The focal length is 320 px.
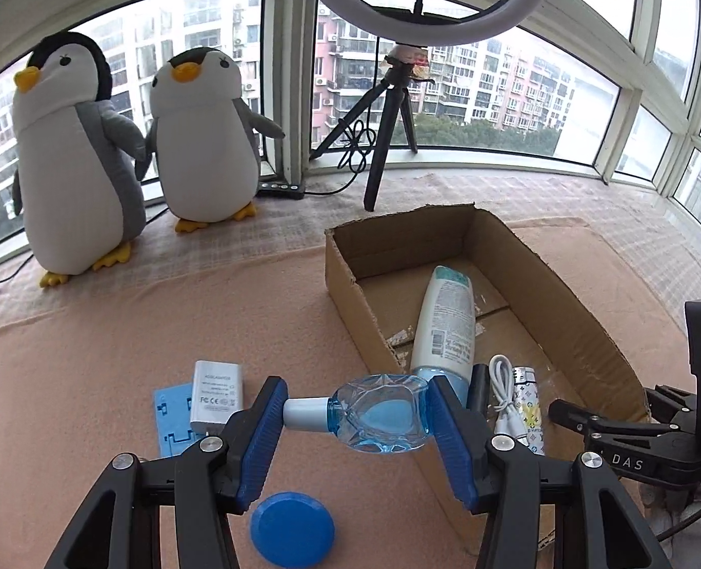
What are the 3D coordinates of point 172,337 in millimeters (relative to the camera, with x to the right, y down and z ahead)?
(-149, 43, 231)

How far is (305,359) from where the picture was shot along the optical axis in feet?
0.751

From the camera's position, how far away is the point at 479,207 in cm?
42.4

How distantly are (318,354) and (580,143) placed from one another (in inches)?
34.24

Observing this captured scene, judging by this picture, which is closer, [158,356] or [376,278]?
[158,356]

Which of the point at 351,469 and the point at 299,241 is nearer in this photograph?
the point at 351,469

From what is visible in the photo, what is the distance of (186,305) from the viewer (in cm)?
25.7

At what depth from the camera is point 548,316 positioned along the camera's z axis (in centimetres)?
23.5

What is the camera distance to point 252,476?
69 millimetres

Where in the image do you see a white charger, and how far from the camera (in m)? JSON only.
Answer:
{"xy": [215, 388], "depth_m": 0.180}

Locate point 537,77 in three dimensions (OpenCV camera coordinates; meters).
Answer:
(0.379, -0.434, 0.459)

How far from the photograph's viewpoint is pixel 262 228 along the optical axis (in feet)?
1.139

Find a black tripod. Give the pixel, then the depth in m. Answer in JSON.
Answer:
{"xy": [389, 114], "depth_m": 0.341}

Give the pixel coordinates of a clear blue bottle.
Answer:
(379, 419)

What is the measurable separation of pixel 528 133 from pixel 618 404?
611mm

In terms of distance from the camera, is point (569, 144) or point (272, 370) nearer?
point (272, 370)

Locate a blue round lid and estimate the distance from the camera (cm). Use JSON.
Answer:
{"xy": [292, 529], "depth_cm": 13.2}

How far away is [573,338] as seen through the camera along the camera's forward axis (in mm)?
212

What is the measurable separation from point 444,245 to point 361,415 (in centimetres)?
23.8

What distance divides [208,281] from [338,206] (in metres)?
0.187

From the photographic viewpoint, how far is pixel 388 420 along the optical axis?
0.331 ft
